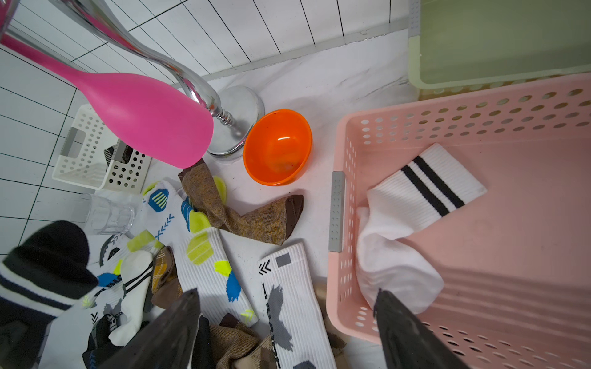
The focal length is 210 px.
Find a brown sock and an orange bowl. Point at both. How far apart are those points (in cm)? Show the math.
Brown sock: pixel (267, 224), depth ≈ 31.0 cm
Orange bowl: pixel (278, 145), depth ≈ 33.9 cm
Gap across the image ≈ 11.7 cm
Depth gap = 33.9 − 31.0 = 2.9 cm
Total distance = √(gap across the image² + depth gap²) = √(11.7² + 2.9²) = 12.1 cm
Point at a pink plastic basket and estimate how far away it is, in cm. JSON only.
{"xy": [508, 250], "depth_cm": 21.2}
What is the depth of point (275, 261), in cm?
30.1
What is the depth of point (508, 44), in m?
0.26
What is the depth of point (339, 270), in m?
0.20
